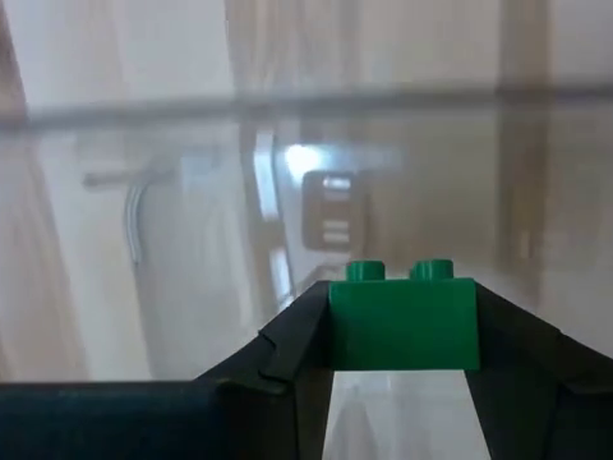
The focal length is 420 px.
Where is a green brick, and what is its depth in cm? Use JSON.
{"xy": [404, 318], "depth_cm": 8.7}
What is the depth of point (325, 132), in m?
0.148
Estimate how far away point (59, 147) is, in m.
0.165
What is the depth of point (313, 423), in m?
0.077
